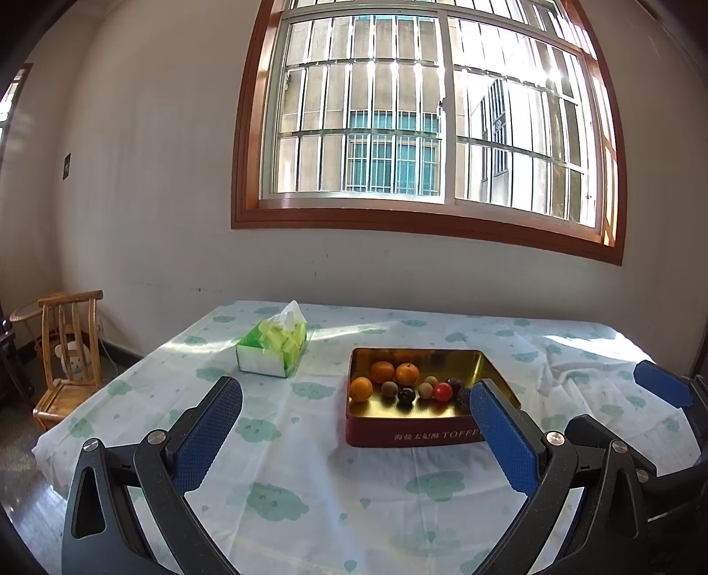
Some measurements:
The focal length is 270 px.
The range from the camera to the spot at (525, 157) is 862 millimetres.
The distance from the camera to the spot at (294, 314) is 504 millimetres.
The spot at (425, 391) is at a depth of 391 millimetres.
The spot at (338, 75) and the spot at (244, 384) differ in depth, and the closer of them is the spot at (244, 384).
The spot at (166, 122) appears at a camera distance of 809 millimetres.
A string stretched from the spot at (166, 122) to the spot at (294, 314) would measure 1160 millimetres.
